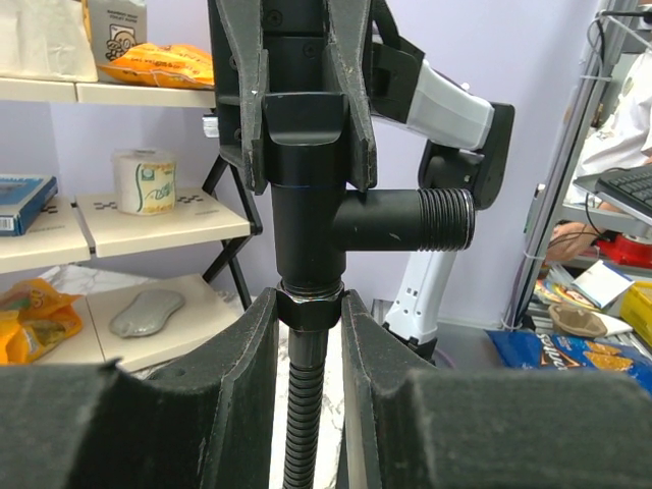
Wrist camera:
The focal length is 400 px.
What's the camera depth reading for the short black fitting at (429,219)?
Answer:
About 11.8 cm from the camera.
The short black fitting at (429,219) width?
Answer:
That'd be about 1.8 cm.
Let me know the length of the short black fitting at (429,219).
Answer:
I'd say 4.2 cm.
